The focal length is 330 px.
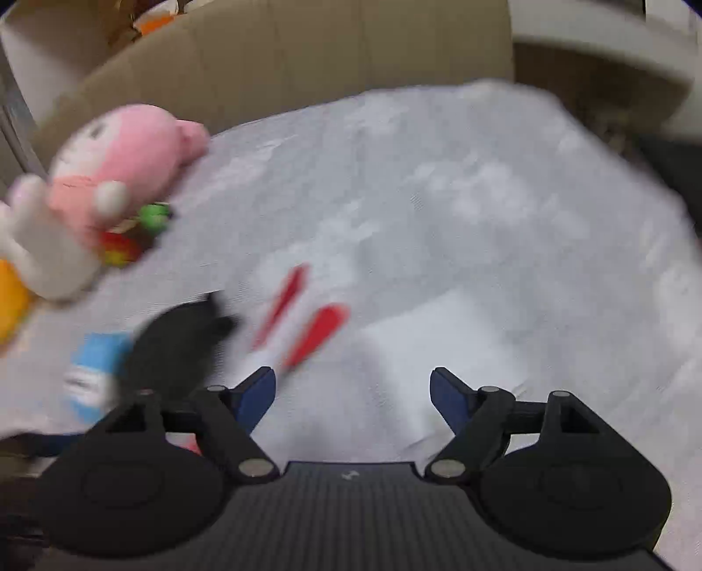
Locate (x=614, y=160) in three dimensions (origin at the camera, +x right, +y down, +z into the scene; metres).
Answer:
(0.384, -0.204, 0.335)

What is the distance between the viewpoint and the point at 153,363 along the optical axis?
253 mm

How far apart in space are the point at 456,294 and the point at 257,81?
0.669m

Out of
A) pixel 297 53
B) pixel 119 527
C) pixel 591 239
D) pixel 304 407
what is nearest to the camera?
pixel 119 527

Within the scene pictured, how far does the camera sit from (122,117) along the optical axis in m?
0.379

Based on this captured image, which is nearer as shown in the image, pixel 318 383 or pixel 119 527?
pixel 119 527

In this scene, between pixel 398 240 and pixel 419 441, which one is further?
pixel 398 240

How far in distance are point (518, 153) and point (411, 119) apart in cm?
20.2

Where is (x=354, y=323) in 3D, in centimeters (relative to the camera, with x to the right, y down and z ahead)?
(0.1, 2.0, 26.6)

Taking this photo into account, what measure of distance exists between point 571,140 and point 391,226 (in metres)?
0.347

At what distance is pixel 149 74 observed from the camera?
541 millimetres

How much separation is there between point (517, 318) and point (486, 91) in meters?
0.564

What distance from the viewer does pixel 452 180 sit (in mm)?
359

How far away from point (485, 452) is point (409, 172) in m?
0.380

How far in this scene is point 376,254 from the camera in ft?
1.011

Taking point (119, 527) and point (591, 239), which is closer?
point (119, 527)

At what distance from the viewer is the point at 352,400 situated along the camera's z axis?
227 mm

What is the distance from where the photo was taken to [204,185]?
0.492 metres

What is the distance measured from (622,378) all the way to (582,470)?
210 mm

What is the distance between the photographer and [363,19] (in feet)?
1.648

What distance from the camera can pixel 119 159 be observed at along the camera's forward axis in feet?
1.235

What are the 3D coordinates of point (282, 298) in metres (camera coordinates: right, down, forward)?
(-0.061, -0.001, 0.278)

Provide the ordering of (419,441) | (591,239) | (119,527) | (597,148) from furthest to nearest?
(597,148) > (591,239) > (419,441) > (119,527)
